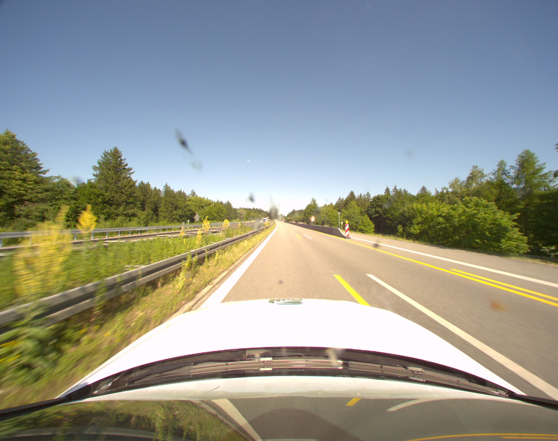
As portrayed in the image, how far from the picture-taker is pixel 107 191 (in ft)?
127

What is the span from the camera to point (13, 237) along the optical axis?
11.8m

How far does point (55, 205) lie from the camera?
3273cm

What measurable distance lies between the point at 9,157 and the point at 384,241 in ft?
156

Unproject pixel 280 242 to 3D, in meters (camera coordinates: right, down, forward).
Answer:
(-0.17, 1.64, 15.02)

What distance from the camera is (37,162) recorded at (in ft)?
102

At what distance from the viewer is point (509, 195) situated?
28.7 m

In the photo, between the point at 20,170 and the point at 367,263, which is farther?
the point at 20,170

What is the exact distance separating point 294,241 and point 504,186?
3226cm

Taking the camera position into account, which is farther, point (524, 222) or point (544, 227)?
point (524, 222)

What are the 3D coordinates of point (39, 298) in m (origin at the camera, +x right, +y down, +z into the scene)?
(-2.70, 0.87, 2.31)

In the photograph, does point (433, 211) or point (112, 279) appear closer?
point (112, 279)

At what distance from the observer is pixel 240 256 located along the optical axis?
26.9 feet

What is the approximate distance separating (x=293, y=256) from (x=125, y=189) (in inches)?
1743

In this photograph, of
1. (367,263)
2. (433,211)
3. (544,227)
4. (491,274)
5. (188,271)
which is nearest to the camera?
(188,271)

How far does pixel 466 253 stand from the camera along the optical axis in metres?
8.91

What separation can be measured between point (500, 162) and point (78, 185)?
6575cm

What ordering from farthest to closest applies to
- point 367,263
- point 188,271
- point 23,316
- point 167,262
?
point 367,263
point 188,271
point 167,262
point 23,316

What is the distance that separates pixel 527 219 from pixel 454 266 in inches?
1194

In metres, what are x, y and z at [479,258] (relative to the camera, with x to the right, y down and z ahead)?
(7.33, 1.44, 7.76)

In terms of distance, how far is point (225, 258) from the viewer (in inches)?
268

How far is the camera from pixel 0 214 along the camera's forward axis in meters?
26.9

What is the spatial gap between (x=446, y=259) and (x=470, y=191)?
34611mm
